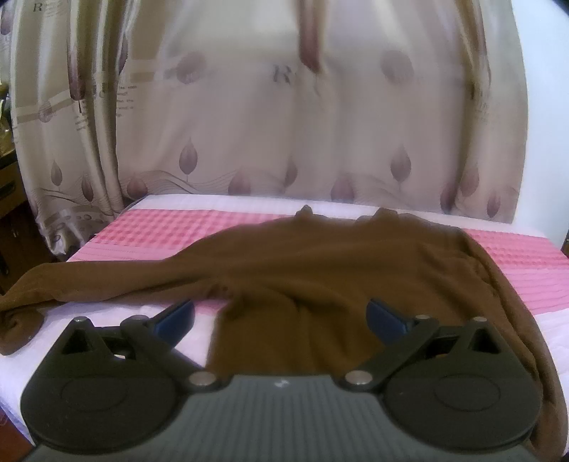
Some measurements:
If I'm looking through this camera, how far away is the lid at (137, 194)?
lid not found

What's the z-distance of the leaf-print beige curtain at (248, 124) from the camera?
approximately 56.4 cm

How far is pixel (445, 53) from me, looking through this camera?
approximately 41.4 cm

What's the distance to pixel (275, 28) from the camera position?
approximately 44.4 cm

Find a pink-and-white checked bed cover. Give the pixel, then the depth in centimeters.
(149, 231), 49.1 cm

